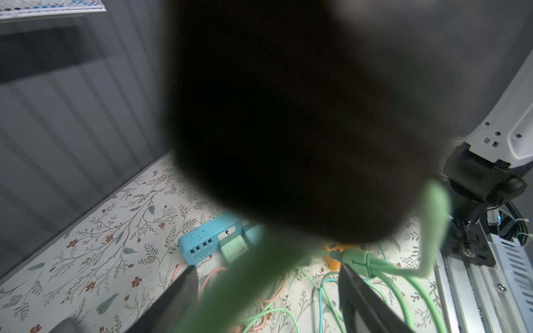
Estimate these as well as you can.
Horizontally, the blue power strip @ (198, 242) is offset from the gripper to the left.
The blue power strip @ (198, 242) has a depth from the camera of 0.317 m.
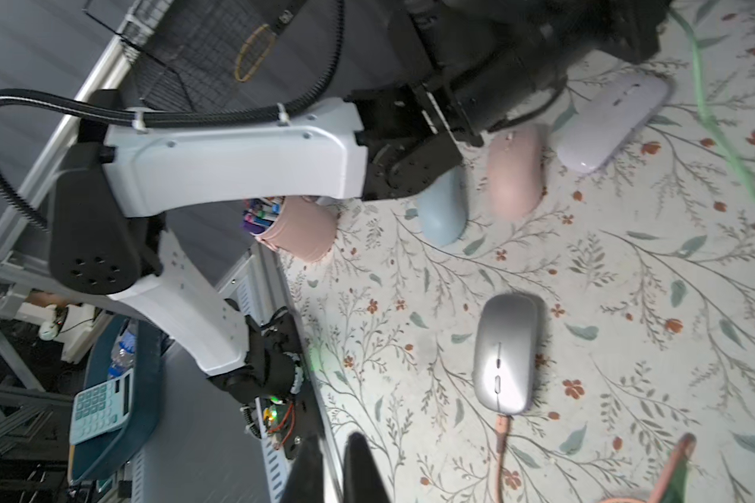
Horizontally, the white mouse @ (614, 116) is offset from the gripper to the right.
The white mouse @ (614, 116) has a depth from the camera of 0.405 m.
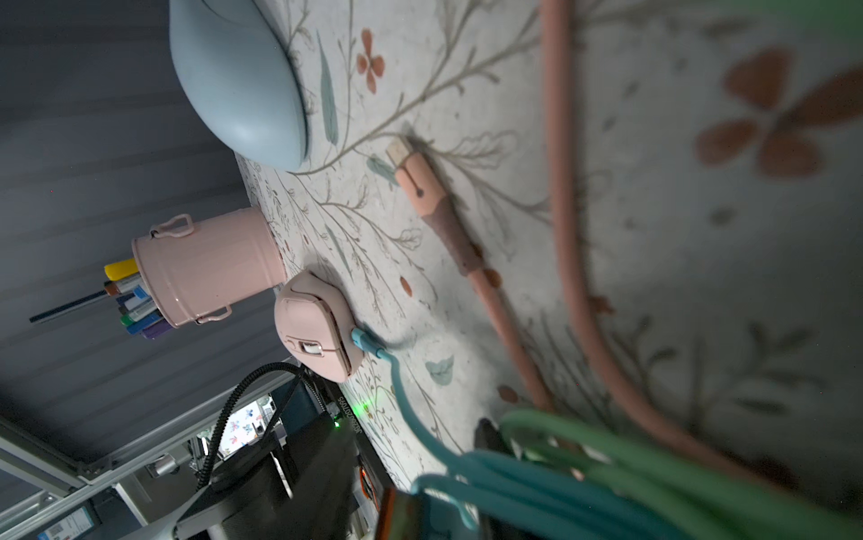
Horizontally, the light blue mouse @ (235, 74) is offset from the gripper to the left.
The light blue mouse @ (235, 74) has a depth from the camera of 0.125 m.
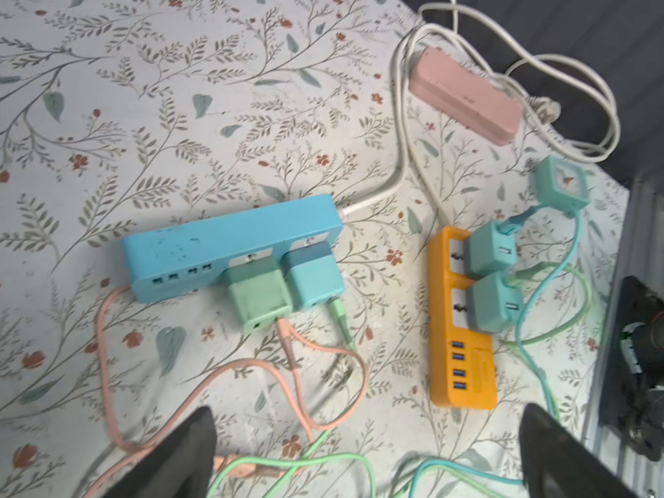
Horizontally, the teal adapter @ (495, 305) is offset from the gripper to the right.
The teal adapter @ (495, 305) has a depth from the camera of 0.275 m.
